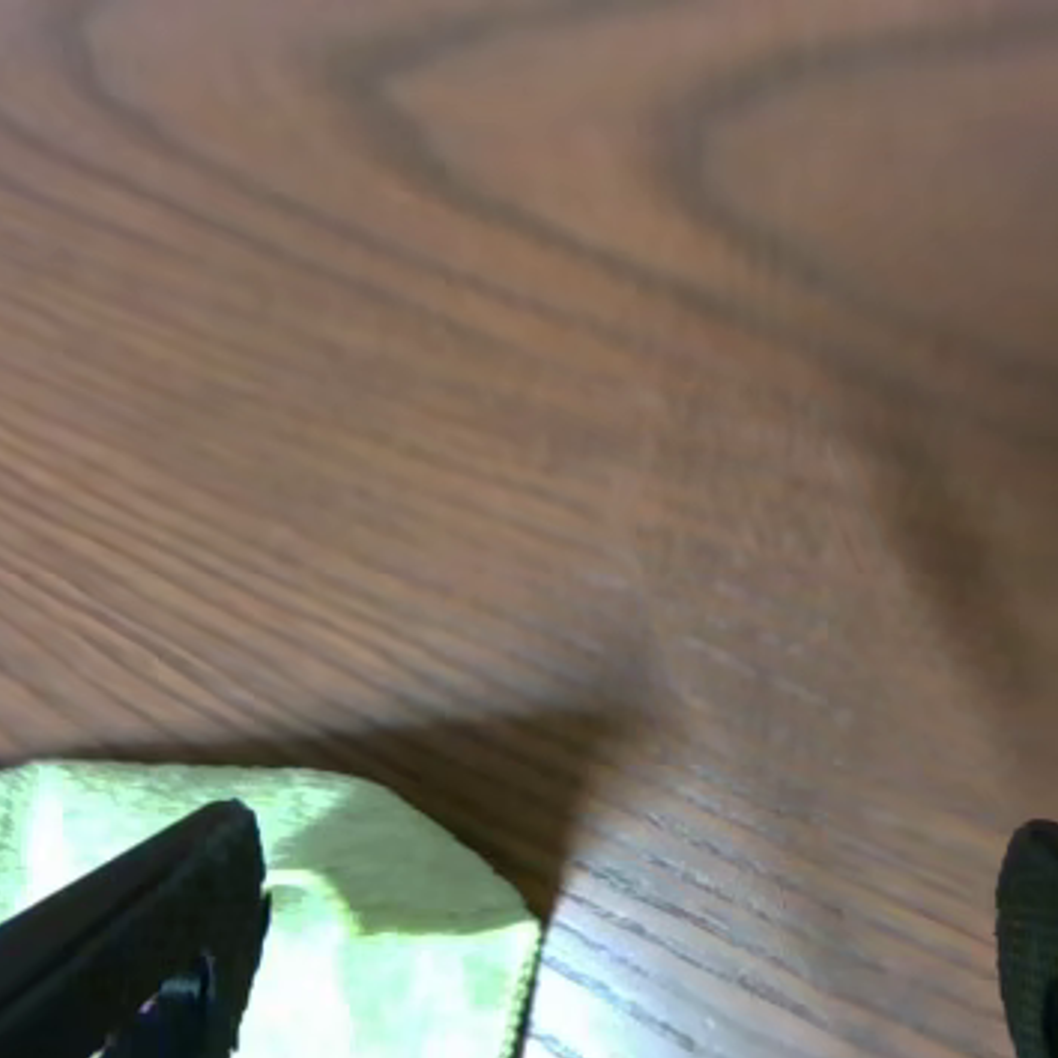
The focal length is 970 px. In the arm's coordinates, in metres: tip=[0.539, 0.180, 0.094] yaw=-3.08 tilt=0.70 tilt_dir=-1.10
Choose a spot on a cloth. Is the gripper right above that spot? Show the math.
Cloth: pixel (413, 916)
Where the gripper would land: (785, 815)
Gap right in the image ≈ -0.060 m
Gap up in the image ≈ -0.016 m
Image right, in the arm's axes = (cos(yaw), sin(yaw)) = (cos(-3.08), sin(-3.08)) = (-0.998, -0.062)
Image up, in the arm's axes = (-sin(yaw), cos(yaw)) = (0.062, -0.998)
Move = gap right × image right + gap up × image up = -0.060 × (-0.998, -0.062) + (-0.016) × (0.062, -0.998) = (0.059, 0.020) m
Target = tip + move = (0.539, 0.180) + (0.059, 0.020) = (0.598, 0.200) m
Distance to move = √(0.059² + 0.020²) = 0.062 m
Lined up (within 0.02 m)? 0.062 ≥ 0.02, so no
